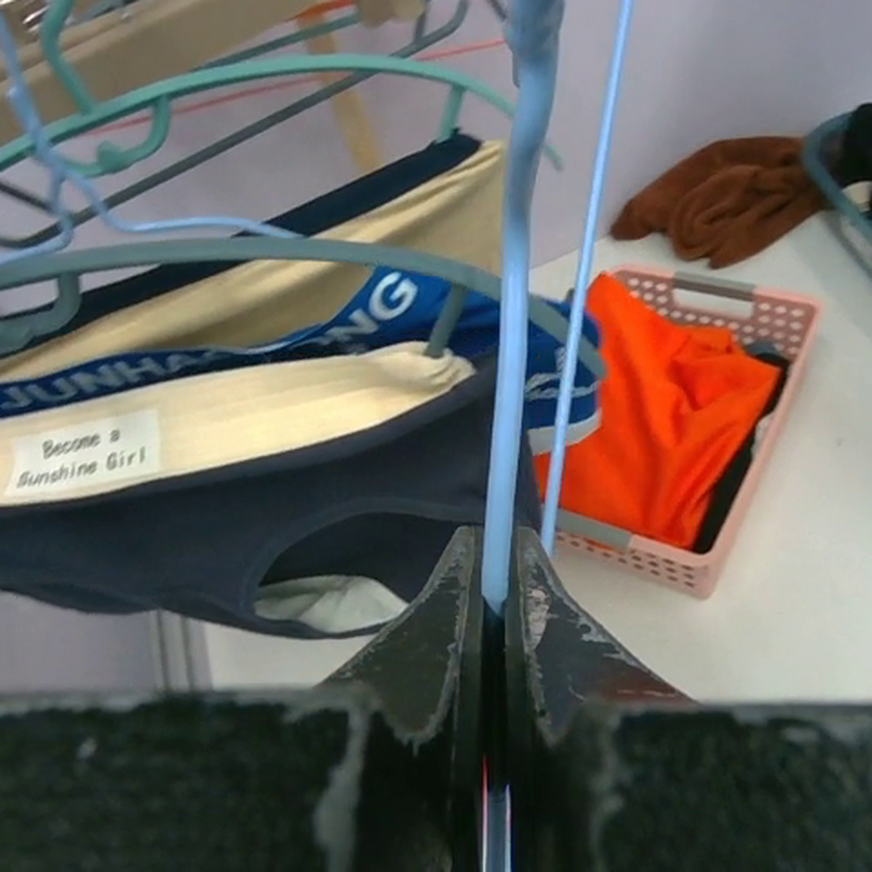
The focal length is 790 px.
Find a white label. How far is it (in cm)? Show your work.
Location: (97, 453)
Edge pixels: (14, 469), (158, 440)
Size in pixels = √((158 - 14)² + (469 - 440)²) = 147 px
Actual size ≈ 6.0 cm
Depth = focal length · actual size / size in pixels = 790 · 6.0 / 147 = 32.2 cm
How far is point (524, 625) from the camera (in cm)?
9.3
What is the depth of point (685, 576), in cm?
60.8
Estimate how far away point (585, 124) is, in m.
0.84
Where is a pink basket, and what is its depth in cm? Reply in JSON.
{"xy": [776, 318], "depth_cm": 73.0}
